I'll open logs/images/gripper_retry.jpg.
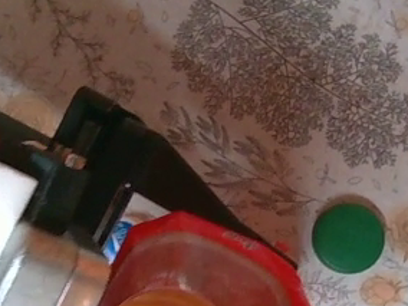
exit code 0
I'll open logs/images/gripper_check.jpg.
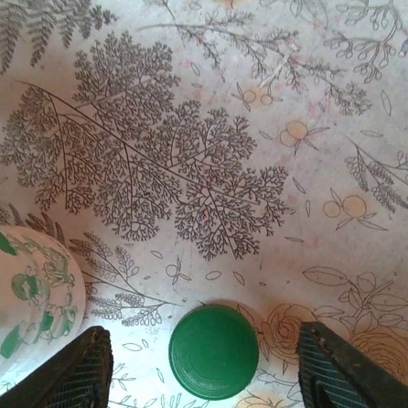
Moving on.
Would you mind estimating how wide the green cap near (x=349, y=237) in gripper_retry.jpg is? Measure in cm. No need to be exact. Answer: Side to side, the width of the green cap near (x=349, y=237) in gripper_retry.jpg is about 4cm.
